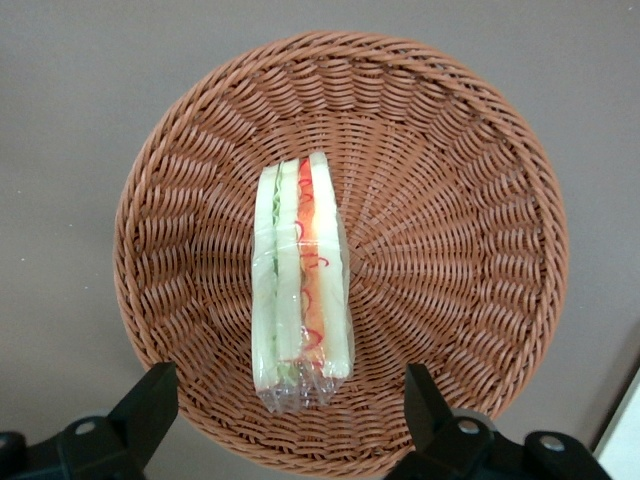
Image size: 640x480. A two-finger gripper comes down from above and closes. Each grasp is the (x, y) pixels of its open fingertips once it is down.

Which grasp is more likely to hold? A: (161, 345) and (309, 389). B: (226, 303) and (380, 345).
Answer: B

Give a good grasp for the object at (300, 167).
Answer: [[234, 324], [372, 316]]

